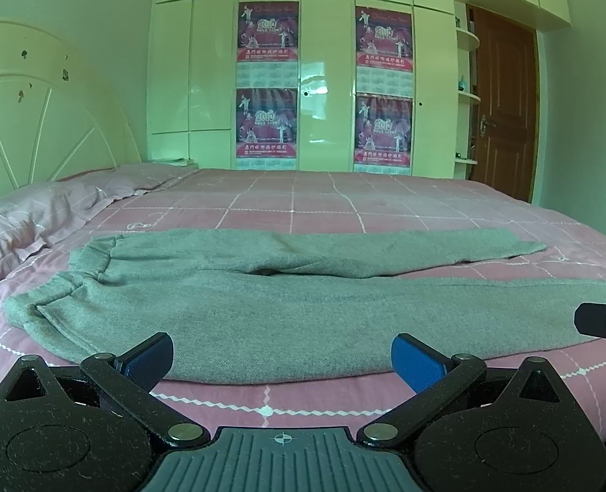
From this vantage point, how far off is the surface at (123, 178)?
39.6 in.

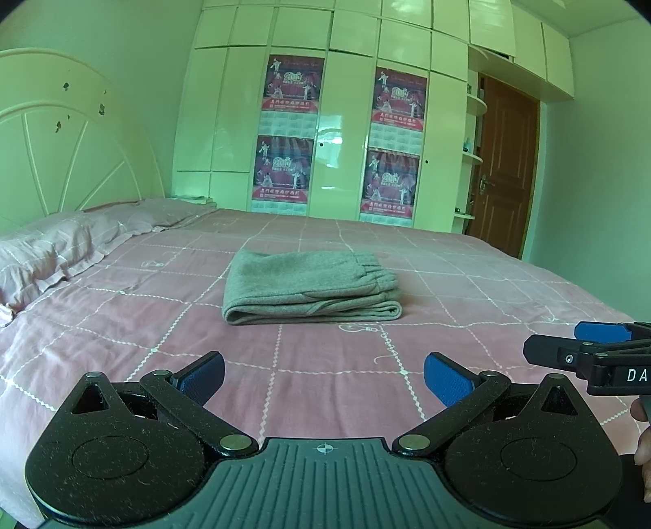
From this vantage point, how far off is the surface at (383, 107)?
72.9 in.

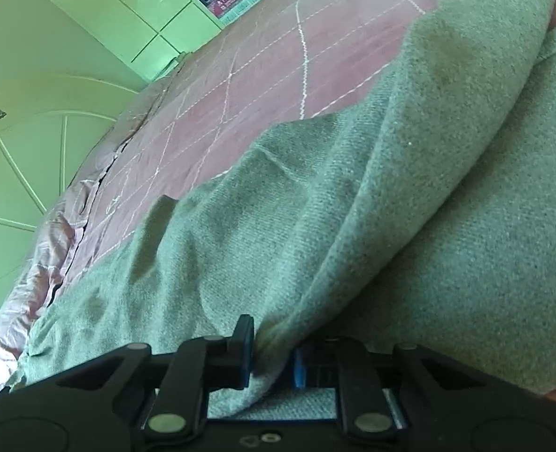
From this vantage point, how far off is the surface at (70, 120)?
52.6 in.

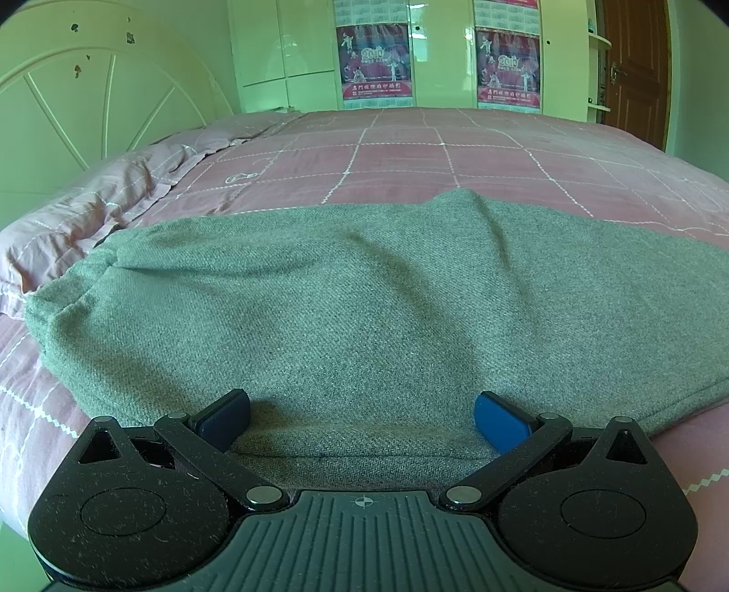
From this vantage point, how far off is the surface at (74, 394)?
5.3 in.

